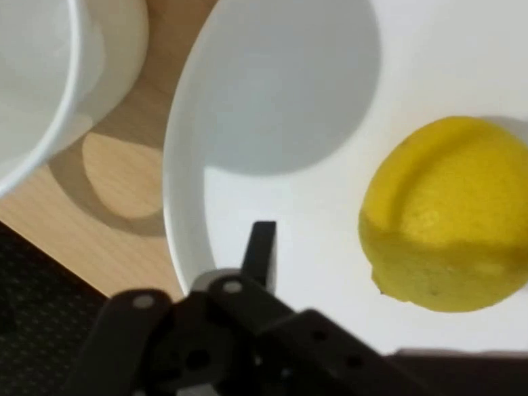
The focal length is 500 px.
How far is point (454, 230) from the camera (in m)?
0.163
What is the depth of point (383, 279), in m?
0.183
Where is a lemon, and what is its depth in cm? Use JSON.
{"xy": [459, 217], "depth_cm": 16.3}
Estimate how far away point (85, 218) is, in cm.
21.4
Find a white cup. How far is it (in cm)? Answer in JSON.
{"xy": [19, 17], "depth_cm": 18.2}
